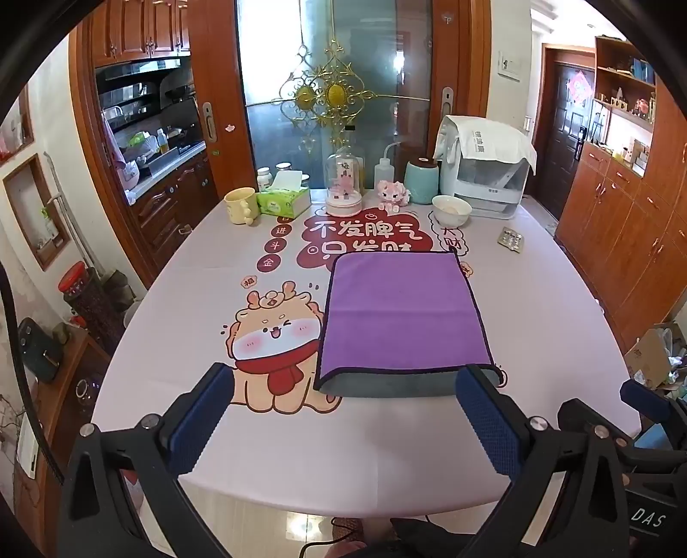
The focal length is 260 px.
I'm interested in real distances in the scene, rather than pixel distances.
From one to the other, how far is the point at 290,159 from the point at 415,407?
851 millimetres

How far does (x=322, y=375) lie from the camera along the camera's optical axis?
15.31 inches

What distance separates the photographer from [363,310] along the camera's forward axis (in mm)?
478

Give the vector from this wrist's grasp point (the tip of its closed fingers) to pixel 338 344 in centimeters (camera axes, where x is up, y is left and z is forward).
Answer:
(-5.4, 0.4, 29.8)

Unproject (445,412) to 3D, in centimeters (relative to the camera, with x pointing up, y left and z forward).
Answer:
(-18.0, -15.3, 33.9)

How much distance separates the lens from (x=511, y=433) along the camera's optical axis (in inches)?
2.39

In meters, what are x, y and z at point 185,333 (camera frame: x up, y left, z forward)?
(-0.084, 0.307, 0.452)

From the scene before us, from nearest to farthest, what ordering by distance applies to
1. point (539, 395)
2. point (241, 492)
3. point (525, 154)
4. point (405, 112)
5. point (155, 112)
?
point (241, 492) < point (539, 395) < point (525, 154) < point (405, 112) < point (155, 112)

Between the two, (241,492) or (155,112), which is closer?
(241,492)

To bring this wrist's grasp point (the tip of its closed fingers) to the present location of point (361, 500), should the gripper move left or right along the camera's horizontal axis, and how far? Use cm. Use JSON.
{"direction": "right", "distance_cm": 2.5}

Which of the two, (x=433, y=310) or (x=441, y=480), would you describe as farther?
(x=433, y=310)

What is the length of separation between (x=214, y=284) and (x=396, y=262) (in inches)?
16.21

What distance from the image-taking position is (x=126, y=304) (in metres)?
1.286

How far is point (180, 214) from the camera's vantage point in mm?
1569

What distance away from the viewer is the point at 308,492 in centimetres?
26.7

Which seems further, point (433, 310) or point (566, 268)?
point (566, 268)

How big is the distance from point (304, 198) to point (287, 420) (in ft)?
1.984

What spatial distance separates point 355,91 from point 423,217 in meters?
0.460

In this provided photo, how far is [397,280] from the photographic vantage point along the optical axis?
0.529m

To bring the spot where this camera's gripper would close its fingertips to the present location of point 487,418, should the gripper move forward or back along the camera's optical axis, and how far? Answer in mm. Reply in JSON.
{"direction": "back", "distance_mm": 53}

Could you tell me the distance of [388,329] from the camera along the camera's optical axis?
0.446 m

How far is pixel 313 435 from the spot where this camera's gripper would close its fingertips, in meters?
0.260

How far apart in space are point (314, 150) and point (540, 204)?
318.5cm

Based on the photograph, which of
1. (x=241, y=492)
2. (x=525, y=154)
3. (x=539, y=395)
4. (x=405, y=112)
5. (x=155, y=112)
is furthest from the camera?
(x=155, y=112)

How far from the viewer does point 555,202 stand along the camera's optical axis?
2262mm

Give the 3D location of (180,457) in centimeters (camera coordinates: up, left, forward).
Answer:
(-5.2, 5.0, 5.8)

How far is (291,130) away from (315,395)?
81.8 cm
